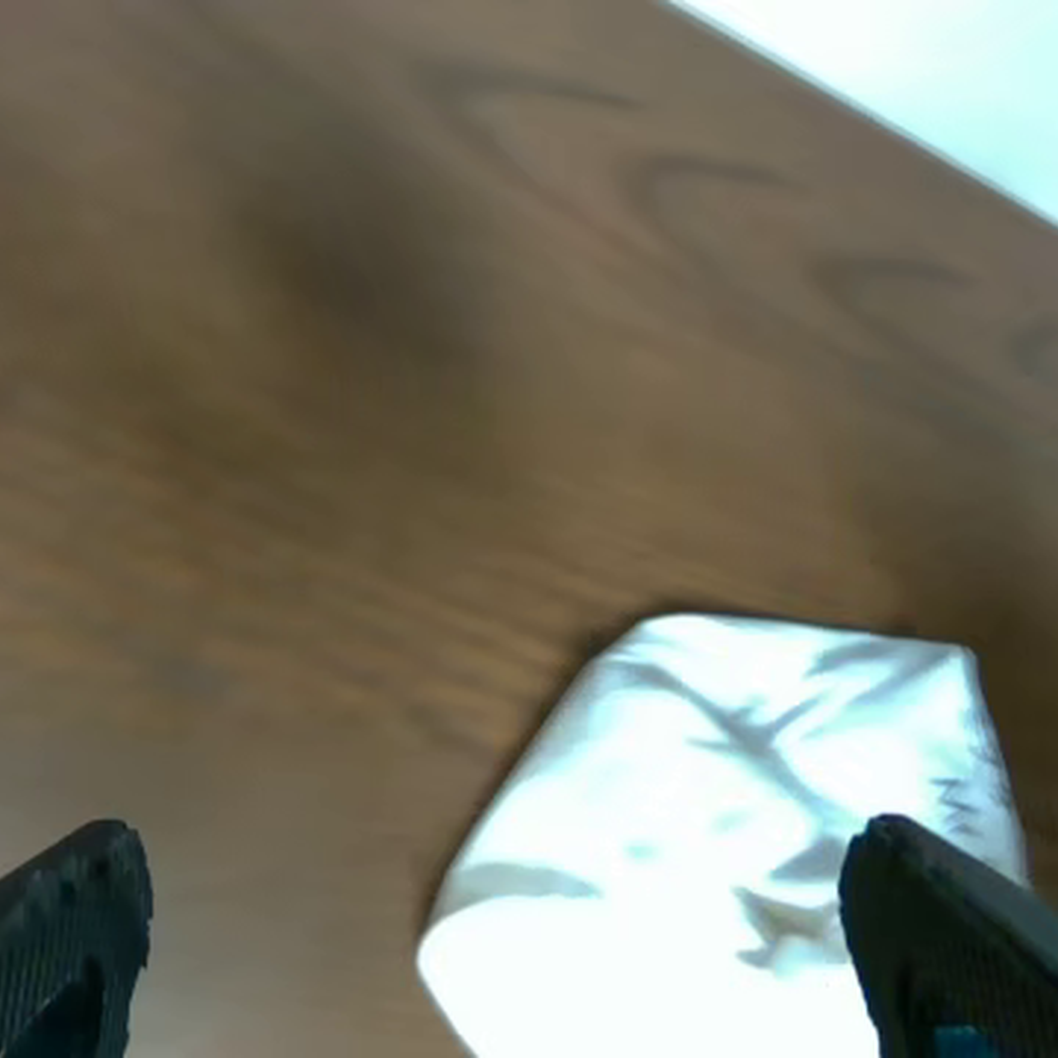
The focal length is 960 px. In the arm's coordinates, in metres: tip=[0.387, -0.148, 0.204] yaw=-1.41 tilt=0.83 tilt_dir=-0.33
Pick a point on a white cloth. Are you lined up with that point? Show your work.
White cloth: pixel (633, 927)
Where the gripper would land if it went straight down: (166, 808)
Offset right in the image ~ 0.132 m
Offset up in the image ~ -0.035 m
Image right, in the arm's axes = (cos(yaw), sin(yaw)) = (cos(-1.41), sin(-1.41)) = (0.160, -0.987)
Image up, in the arm's axes = (-sin(yaw), cos(yaw)) = (0.987, 0.160)
Move = offset right * image right + offset up * image up = 0.132 * (0.160, -0.987) + (-0.035) * (0.987, 0.160) = (-0.013, -0.136) m
Target = tip + move = (0.387, -0.148) + (-0.013, -0.136) = (0.374, -0.284) m
Distance to move = sqrt((-0.013)**2 + (-0.136)**2) = 0.137 m
Lined up (within 0.02 m)? 0.137 >= 0.02, so no
